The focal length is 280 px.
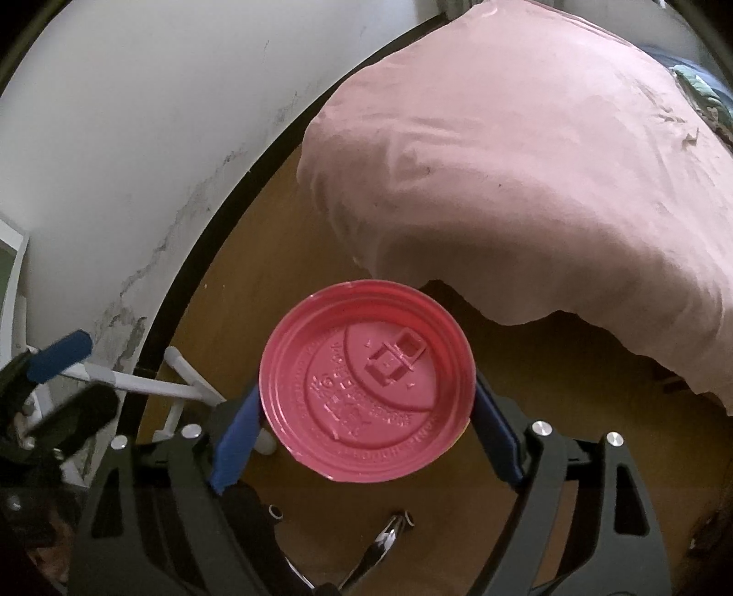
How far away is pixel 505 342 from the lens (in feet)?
1.92

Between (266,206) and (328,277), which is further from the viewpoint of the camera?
(266,206)

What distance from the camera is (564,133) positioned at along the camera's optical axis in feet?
0.92

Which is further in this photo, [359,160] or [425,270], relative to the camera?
[425,270]

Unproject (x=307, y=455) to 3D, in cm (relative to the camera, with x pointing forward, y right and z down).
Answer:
(8.9, -2.2, 5.6)

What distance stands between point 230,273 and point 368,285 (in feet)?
2.70

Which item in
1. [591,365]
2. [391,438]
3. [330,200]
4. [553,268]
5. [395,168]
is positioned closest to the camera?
[391,438]

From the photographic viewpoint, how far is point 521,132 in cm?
28.8

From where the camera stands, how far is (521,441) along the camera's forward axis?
6.5 centimetres

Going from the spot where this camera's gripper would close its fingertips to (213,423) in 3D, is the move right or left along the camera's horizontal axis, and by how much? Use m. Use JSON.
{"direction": "left", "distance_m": 0.051}

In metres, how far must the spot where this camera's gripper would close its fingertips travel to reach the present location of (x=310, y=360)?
0.03

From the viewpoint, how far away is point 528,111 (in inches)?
12.01

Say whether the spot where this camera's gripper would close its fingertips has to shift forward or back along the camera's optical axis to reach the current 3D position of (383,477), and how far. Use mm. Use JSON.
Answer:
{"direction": "back", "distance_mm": 45}

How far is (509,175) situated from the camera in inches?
10.07

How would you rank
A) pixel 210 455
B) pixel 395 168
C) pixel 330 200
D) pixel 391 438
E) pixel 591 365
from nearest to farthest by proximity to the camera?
pixel 210 455 < pixel 391 438 < pixel 395 168 < pixel 330 200 < pixel 591 365

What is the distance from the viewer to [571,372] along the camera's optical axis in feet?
1.71

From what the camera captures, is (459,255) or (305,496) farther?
(305,496)

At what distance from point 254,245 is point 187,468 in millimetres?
871

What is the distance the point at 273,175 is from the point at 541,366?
1063mm

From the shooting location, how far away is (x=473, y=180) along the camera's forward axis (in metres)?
0.27

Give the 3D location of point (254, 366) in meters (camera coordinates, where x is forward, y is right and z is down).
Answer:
(0.693, -0.301, 0.173)

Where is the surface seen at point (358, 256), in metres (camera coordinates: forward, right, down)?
(0.505, -0.018, -0.081)

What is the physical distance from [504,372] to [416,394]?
547mm

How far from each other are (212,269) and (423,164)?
0.81 meters

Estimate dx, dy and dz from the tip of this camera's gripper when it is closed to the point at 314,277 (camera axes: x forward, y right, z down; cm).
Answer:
(61.7, -14.3, -10.2)

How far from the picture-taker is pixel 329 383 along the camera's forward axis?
11.5cm
